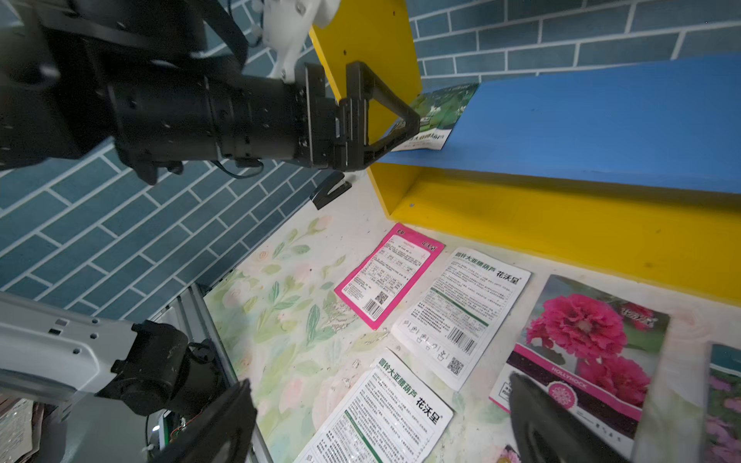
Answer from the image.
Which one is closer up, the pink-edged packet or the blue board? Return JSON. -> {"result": "blue board"}
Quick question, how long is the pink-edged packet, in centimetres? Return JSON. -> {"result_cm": 17.2}
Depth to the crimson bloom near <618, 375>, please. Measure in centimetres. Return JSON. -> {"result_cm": 26.0}
